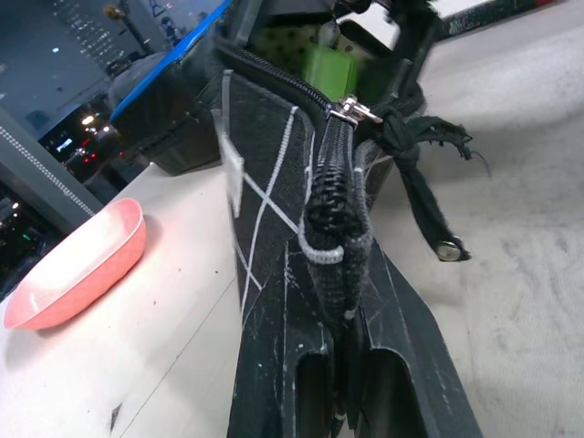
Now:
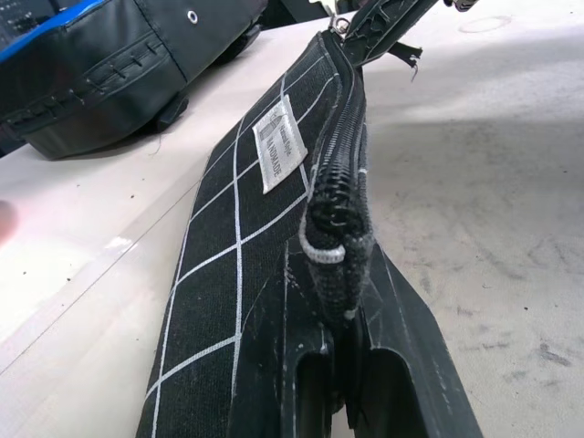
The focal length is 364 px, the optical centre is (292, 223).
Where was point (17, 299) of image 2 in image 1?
[180, 291]
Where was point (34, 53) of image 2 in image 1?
[157, 87]
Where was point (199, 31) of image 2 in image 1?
hidden
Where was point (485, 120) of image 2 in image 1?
out of view
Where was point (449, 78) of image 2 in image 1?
[558, 25]
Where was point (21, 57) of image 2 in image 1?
[148, 93]
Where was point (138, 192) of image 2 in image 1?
hidden
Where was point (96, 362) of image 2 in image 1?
hidden
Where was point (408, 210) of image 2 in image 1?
[529, 173]
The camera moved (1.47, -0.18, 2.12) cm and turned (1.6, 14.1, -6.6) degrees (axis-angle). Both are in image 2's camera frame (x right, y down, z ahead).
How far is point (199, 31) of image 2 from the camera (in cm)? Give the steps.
In image 1: hidden, so can't triangulate
Estimated depth ≈ 40.4 cm
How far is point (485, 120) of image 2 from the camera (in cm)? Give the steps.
In image 1: out of view, so can't triangulate
Estimated depth ≈ 21.9 cm
